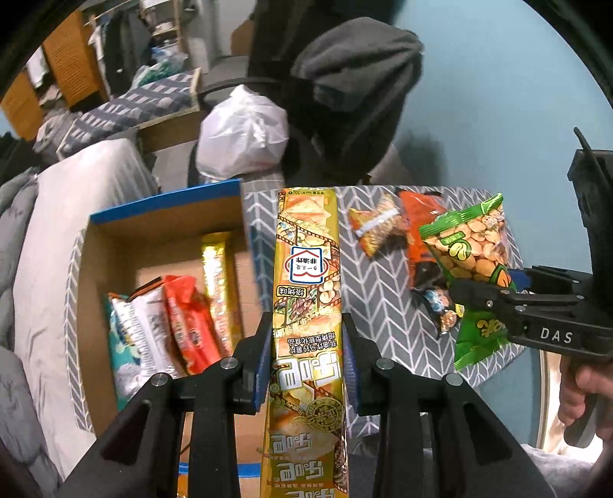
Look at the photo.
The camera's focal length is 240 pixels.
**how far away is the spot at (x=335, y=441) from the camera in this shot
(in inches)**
Approximately 3.4 inches.

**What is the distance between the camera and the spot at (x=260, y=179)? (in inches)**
Approximately 22.3 inches.

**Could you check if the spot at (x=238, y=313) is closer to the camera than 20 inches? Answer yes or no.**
Yes.

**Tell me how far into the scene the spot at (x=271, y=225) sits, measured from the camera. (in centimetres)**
Approximately 33.2 centimetres.

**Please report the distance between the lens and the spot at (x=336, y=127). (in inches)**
Approximately 19.7 inches.

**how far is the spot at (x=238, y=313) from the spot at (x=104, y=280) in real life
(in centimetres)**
Approximately 19.1 centimetres.

